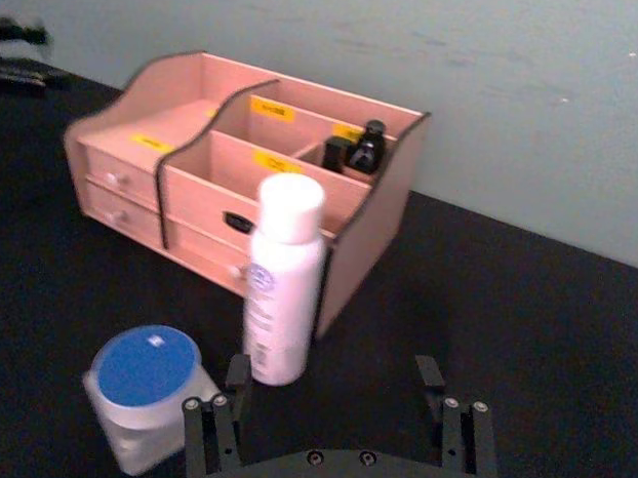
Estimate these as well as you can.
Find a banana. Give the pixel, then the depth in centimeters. I'd need a view that shows the banana, and this one doesn't.
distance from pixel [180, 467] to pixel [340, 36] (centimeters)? Around 48.6 cm.
